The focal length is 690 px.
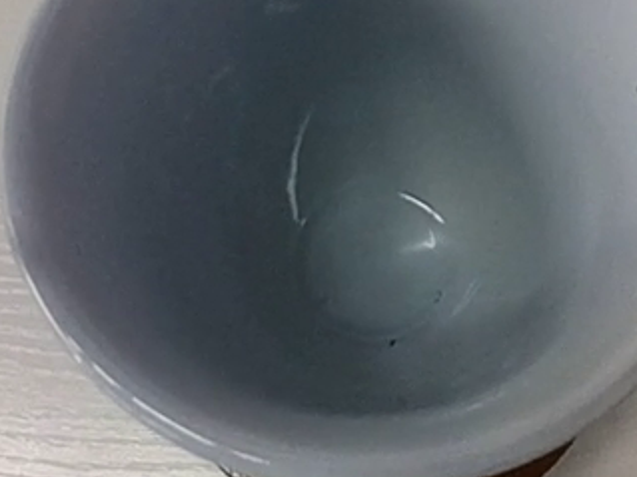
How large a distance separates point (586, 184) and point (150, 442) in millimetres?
121

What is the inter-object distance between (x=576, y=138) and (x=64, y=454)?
0.14m

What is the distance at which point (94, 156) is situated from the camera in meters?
0.08

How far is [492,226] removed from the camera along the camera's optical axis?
0.12m

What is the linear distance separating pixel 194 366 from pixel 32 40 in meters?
0.04

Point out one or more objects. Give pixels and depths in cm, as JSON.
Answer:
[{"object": "cup", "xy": [366, 136], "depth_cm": 11.9}]

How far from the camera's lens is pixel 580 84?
0.275 feet

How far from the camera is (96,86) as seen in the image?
80 mm

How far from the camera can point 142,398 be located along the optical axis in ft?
0.20

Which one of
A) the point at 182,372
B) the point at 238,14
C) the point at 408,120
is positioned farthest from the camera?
the point at 408,120

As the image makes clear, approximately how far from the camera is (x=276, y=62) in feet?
0.34

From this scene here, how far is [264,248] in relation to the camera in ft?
0.38

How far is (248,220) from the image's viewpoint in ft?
0.37

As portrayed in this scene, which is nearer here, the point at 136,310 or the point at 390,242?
the point at 136,310

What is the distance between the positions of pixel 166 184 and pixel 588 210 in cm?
5.8

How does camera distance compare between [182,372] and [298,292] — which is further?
[298,292]

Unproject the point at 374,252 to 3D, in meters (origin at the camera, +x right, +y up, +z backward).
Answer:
(0.010, -0.003, -0.126)

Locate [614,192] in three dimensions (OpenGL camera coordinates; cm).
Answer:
(3.8, 0.5, -8.2)
